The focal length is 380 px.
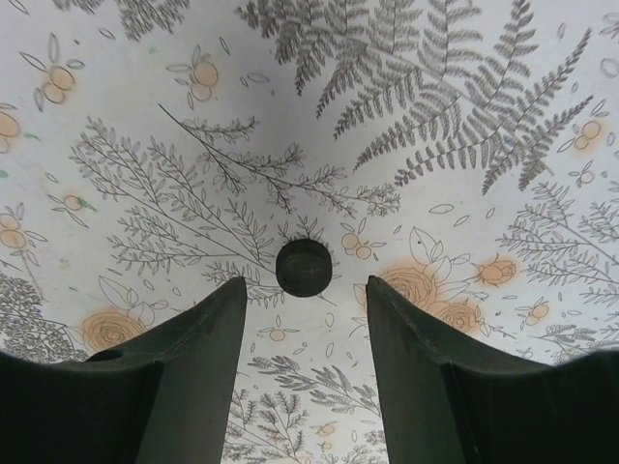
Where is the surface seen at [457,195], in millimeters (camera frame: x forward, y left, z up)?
(190, -74, 20)

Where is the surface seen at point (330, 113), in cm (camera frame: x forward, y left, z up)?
(16.9, -0.9, 5.5)

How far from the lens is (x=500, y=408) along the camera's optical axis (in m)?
0.050

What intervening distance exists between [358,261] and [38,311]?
0.612ft

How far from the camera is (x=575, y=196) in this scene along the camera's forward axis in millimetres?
192

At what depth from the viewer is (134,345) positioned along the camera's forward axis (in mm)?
81

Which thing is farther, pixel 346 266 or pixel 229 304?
pixel 346 266

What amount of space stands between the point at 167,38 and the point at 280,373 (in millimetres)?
199

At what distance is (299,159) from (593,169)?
0.476ft

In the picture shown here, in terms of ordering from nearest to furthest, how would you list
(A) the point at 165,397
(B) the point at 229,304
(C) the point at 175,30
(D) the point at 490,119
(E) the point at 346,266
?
(A) the point at 165,397
(B) the point at 229,304
(C) the point at 175,30
(D) the point at 490,119
(E) the point at 346,266

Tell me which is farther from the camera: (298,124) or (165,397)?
(298,124)

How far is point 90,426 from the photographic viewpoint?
0.164ft

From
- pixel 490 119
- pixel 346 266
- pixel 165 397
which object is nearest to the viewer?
pixel 165 397

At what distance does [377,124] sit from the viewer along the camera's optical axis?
6.77 inches

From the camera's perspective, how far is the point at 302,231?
19.7 cm

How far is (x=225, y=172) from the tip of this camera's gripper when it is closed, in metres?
0.070

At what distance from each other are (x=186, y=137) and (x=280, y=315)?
112mm

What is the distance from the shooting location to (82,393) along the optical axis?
47mm

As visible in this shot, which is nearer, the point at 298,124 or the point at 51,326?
the point at 298,124

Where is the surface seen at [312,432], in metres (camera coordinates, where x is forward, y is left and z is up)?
(0.278, -0.002, -0.145)

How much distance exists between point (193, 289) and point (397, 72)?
0.152 metres

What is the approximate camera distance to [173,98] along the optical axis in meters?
0.164

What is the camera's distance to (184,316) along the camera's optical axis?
10.1 centimetres

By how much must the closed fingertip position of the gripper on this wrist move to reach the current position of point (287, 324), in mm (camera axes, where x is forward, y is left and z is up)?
(78, 12, -34)

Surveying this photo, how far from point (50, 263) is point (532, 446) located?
229 mm

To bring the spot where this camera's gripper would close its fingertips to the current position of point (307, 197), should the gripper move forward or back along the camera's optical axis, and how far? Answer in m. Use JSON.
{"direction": "forward", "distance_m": 0.039}

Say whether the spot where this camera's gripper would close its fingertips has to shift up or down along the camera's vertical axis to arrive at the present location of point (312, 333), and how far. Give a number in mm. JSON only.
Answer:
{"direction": "down", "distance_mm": 40}
